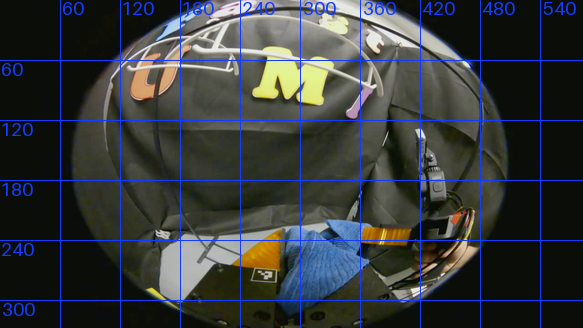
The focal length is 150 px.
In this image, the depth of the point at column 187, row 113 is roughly 422 millimetres.
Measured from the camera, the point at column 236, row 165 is 645 millimetres away.
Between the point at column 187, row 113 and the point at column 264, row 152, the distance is 403 millimetres.
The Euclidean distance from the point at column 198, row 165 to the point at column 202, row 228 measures 575 millimetres.
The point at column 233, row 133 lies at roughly 557 millimetres from the camera.
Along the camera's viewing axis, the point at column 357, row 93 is 646 millimetres out.
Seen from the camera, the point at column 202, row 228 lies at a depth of 787 millimetres.
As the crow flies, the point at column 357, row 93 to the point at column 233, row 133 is 675 millimetres.
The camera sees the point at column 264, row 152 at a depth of 666 millimetres.
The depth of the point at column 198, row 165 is 566 millimetres.
